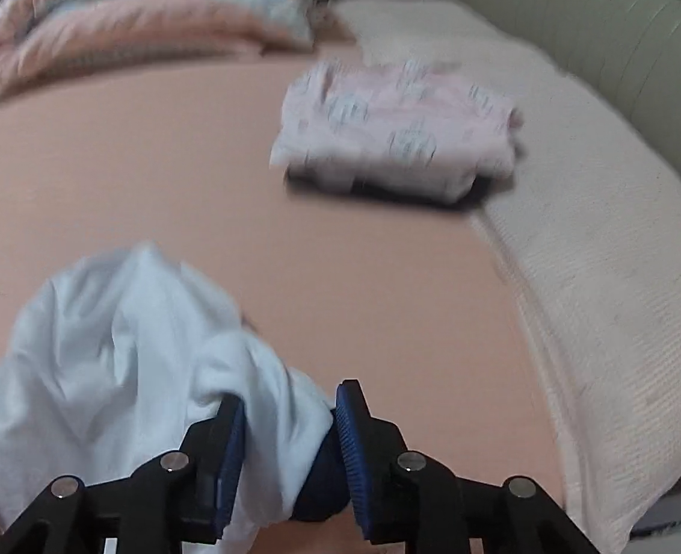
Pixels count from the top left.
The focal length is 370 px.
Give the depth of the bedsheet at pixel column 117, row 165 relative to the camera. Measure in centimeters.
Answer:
Approx. 41.6 centimetres.
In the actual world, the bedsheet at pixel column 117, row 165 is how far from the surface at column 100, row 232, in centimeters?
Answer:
Approx. 13.0 centimetres.
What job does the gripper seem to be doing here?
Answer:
Handling or folding laundry
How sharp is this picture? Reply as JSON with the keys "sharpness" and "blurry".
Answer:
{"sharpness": "soft", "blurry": true}
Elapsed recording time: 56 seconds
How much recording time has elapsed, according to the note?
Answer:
56 seconds
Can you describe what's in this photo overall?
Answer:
A black two-jawed gripper with blue inner pads is at a piece of white cloth with a dark navy part, over a peach-coloured bed surface. A small pile of folded fabric, with a pale pink printed piece on top, sits farther back near an off-white textured cover. Part of a pillow or bedding shows at the upper left.
